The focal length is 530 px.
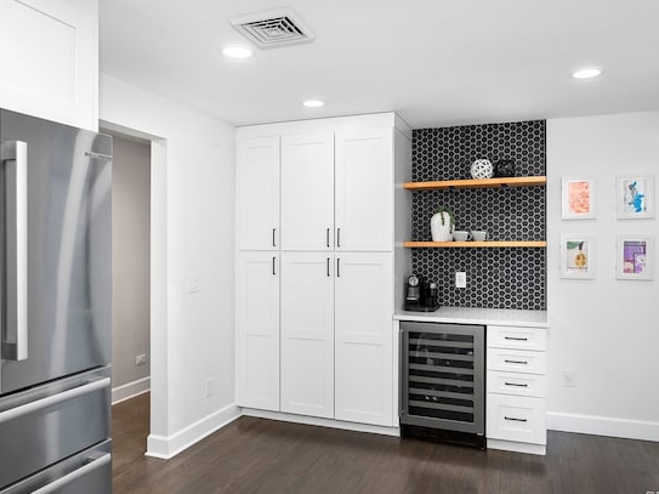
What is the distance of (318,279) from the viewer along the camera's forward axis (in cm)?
405

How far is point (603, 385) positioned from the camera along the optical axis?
154 inches

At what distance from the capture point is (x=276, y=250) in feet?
13.7

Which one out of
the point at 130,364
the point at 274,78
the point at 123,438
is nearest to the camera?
the point at 274,78

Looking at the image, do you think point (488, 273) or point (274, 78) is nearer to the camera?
point (274, 78)

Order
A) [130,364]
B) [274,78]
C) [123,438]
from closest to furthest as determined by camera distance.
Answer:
1. [274,78]
2. [123,438]
3. [130,364]

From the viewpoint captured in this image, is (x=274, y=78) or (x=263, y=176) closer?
(x=274, y=78)

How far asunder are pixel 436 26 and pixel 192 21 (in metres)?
1.06

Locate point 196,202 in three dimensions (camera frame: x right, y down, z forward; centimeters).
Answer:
(-96, -32, 382)

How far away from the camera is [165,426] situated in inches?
138

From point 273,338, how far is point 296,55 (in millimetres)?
2273

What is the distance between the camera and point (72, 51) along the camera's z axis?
6.51 feet

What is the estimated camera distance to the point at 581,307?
13.0 ft

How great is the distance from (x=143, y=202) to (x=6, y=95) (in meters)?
3.37

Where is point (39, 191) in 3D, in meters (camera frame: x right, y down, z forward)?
(-0.92, -0.18, 1.70)

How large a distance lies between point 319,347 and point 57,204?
2.60 metres

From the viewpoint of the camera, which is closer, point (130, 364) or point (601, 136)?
point (601, 136)

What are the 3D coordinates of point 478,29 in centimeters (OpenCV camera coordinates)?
(67, -97, 236)

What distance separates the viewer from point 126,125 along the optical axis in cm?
318

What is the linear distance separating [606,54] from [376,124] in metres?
1.62

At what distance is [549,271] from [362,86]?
2.07m

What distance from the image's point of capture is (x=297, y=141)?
4.10 meters

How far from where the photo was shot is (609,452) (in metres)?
3.57
